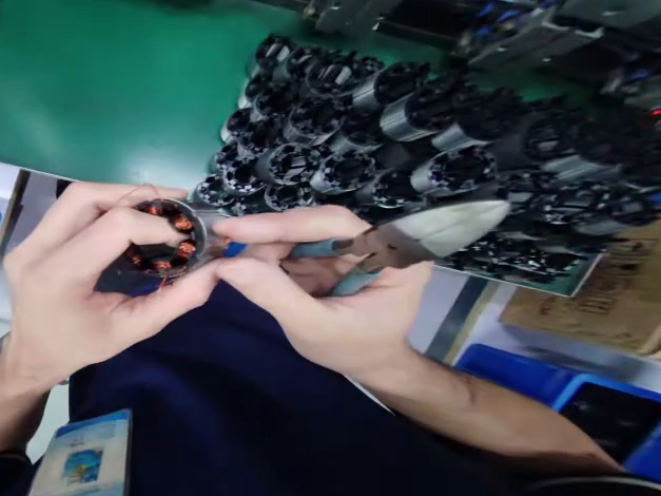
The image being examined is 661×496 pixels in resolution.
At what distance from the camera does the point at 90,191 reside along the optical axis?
12.8 cm

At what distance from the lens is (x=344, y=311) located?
17.3 centimetres

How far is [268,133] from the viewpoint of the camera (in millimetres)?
395

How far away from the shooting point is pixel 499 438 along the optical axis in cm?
29.8

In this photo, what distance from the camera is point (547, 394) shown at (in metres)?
0.684

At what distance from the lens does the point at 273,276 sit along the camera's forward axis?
0.496 feet

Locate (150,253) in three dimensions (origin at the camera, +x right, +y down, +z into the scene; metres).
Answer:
(-0.079, 0.001, 0.151)

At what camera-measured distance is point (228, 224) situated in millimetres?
137

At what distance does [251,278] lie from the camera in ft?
0.480

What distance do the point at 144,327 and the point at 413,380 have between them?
162 mm

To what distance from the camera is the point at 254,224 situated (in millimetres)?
140

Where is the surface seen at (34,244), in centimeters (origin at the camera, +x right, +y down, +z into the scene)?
(-11.8, -0.5, 11.1)

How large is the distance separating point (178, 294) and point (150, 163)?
0.356 meters

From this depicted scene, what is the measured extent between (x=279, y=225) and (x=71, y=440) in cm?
24.3

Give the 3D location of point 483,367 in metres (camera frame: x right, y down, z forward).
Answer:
(0.234, 0.273, 0.758)
